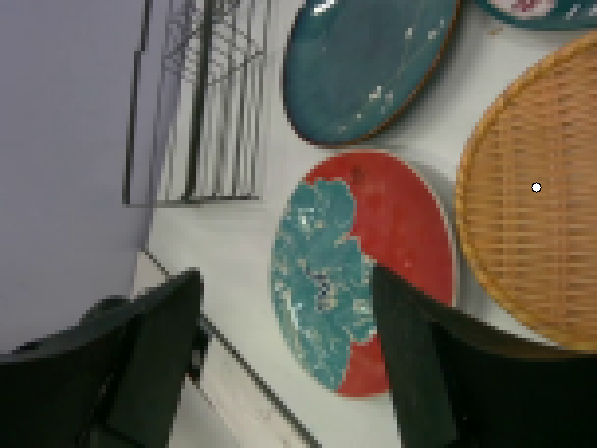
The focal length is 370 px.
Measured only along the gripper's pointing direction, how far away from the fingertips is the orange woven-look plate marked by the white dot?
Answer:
82 millimetres.
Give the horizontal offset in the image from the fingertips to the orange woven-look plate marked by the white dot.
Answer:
152 millimetres to the right.
